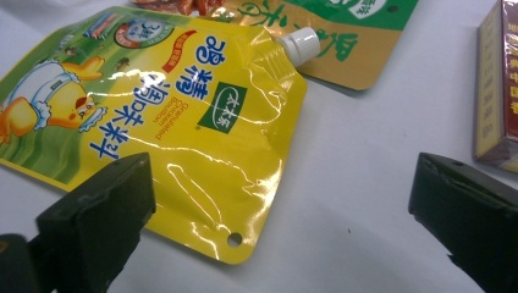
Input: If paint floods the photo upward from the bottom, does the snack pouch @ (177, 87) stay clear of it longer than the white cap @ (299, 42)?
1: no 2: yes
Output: 1
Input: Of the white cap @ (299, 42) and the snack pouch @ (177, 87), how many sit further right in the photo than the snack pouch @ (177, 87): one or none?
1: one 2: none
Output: 1
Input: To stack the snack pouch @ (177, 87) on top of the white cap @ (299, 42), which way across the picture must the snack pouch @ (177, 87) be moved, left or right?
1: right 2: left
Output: 1
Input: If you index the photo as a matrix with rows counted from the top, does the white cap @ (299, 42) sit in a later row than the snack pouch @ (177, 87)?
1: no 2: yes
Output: 1
